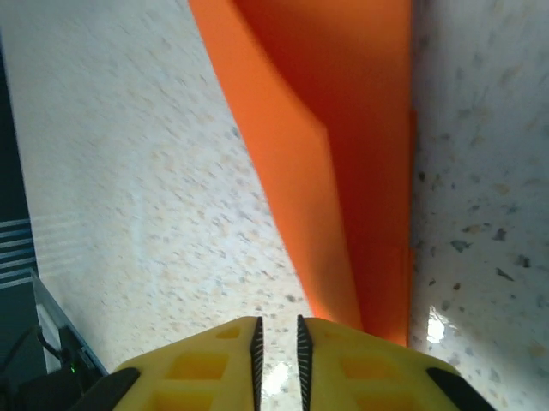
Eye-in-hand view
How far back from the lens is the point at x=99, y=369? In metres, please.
0.378 metres.

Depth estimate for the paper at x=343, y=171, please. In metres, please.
0.104 metres.

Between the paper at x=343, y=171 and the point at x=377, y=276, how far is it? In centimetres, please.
3.4 centimetres.

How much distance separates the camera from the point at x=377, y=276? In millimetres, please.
103 millimetres.

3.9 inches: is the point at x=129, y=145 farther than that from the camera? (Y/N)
Y.

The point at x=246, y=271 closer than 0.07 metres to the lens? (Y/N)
N.

